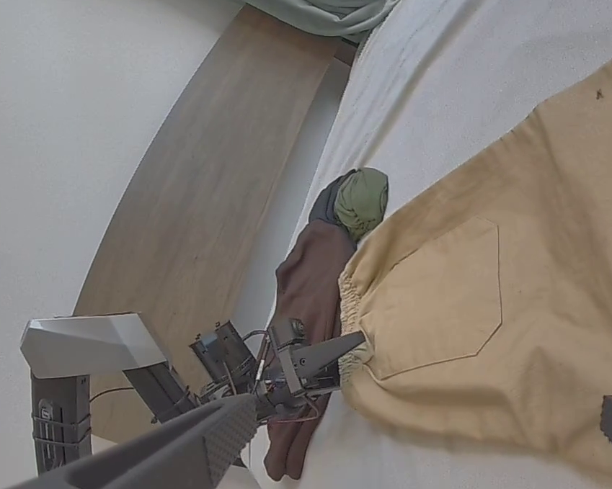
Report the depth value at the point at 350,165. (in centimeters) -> 76.8 centimeters
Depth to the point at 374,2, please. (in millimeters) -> 1151 millimeters
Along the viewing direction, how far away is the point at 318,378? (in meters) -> 0.376 meters
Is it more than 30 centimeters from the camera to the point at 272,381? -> Yes
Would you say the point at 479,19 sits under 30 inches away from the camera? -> Yes
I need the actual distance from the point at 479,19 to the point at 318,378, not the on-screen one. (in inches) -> 20.4 inches
